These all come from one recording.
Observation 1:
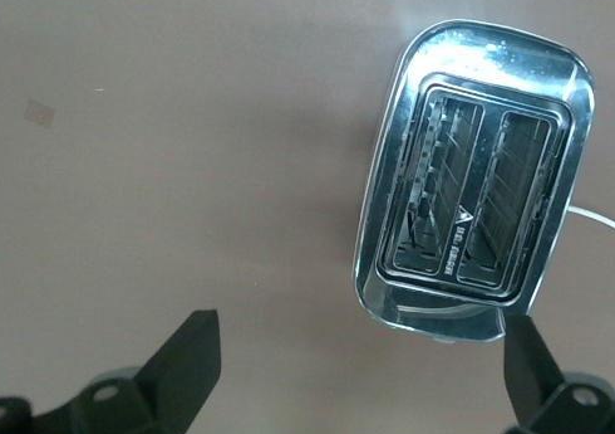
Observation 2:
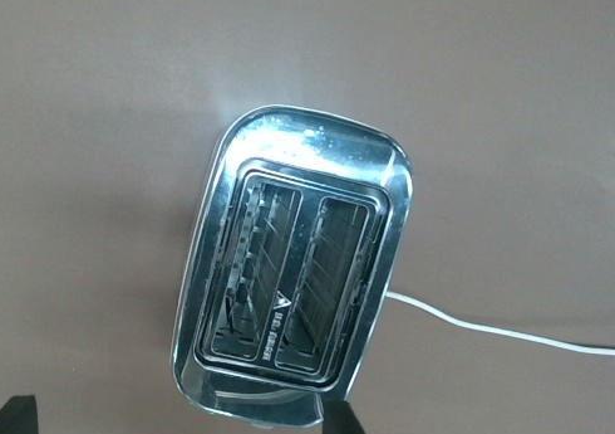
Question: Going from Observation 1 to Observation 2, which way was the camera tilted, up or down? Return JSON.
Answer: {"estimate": "up"}

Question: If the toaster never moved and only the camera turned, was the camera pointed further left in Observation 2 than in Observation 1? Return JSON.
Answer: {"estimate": "no"}

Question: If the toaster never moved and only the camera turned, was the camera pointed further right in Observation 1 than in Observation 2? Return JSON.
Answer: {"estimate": "no"}

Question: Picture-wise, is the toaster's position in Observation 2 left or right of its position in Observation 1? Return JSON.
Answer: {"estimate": "left"}

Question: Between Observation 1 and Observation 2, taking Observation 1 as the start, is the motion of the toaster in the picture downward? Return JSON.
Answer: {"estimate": "yes"}

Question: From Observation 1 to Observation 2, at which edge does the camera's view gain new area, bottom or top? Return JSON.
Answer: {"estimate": "top"}

